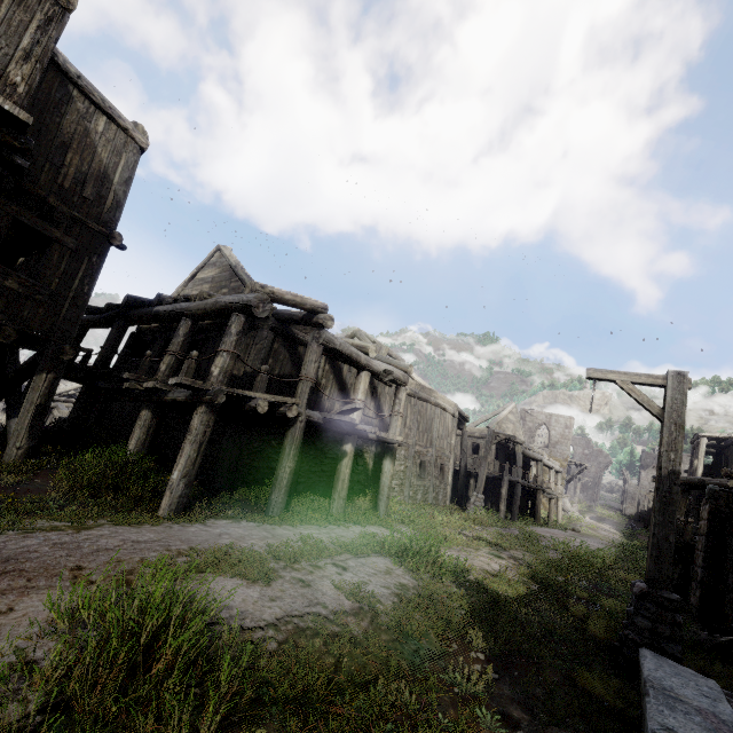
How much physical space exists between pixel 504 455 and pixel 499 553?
19.8 metres

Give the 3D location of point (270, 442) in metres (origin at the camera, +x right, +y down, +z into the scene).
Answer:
(-2.93, 2.33, 11.23)

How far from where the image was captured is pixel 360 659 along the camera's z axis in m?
3.86

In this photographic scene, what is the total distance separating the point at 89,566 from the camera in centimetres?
420

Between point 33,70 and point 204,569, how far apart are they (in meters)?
7.98

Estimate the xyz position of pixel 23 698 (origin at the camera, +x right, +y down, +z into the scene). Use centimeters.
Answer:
(-229, 221, 244)

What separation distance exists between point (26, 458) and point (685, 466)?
73424 mm

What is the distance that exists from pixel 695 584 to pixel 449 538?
7.16 metres

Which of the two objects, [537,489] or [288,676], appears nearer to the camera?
[288,676]

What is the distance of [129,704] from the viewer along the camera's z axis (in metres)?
2.61

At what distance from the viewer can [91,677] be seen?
248cm

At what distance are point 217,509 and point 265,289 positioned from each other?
5.10m

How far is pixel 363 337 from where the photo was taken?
21.6 m

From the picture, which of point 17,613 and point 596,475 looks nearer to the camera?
point 17,613

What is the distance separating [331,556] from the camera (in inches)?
254

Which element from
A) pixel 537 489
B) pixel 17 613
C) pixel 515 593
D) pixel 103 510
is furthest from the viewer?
pixel 537 489

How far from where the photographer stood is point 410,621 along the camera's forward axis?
4727 mm

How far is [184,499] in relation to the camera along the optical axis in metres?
7.12

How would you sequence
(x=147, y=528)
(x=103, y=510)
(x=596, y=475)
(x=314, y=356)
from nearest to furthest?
(x=147, y=528) → (x=103, y=510) → (x=314, y=356) → (x=596, y=475)

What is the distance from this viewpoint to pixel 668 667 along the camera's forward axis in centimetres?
425

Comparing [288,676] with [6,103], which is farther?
[6,103]

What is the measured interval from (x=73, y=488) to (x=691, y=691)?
9.60 metres

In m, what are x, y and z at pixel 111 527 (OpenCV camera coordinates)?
(-3.62, 2.28, 5.20)
